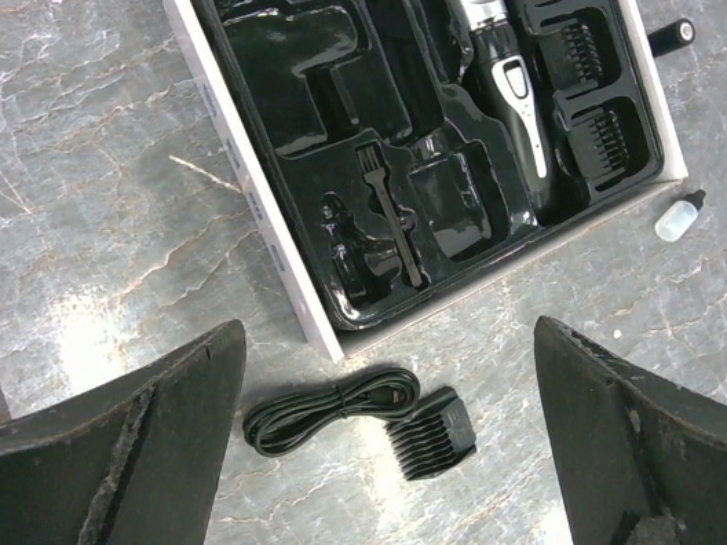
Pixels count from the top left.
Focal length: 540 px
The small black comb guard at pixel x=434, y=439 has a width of 5.3cm.
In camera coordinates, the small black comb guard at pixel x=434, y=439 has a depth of 35.1cm.
